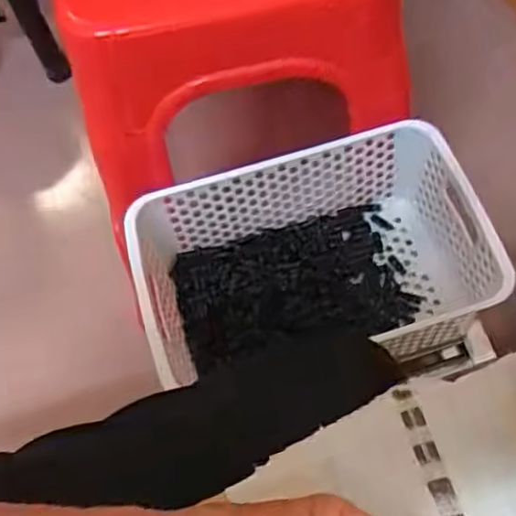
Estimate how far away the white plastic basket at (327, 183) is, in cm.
64.8
